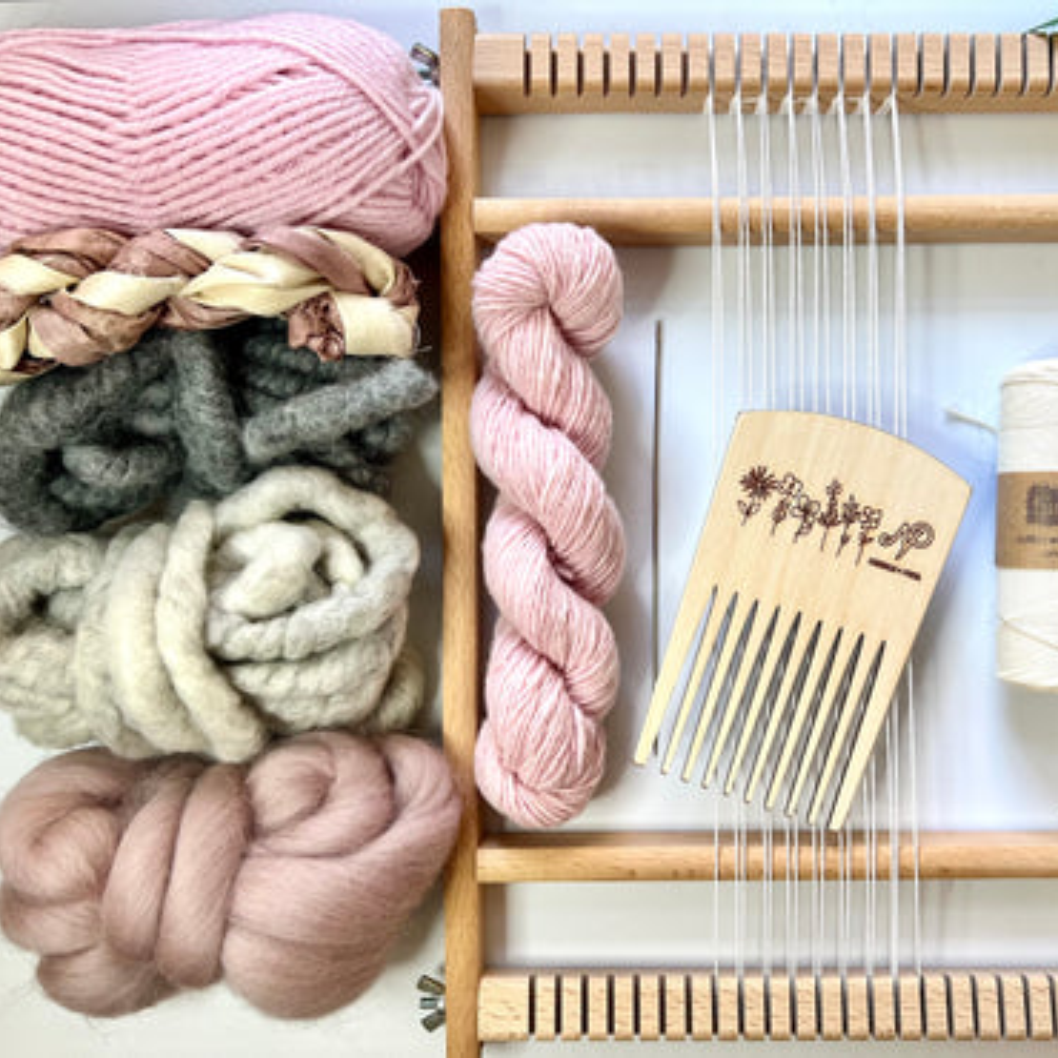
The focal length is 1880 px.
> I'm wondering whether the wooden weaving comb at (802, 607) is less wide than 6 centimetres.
No.
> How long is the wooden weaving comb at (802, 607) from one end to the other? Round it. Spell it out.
Fifteen centimetres.
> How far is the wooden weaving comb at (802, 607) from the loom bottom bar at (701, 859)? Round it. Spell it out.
Ten centimetres.
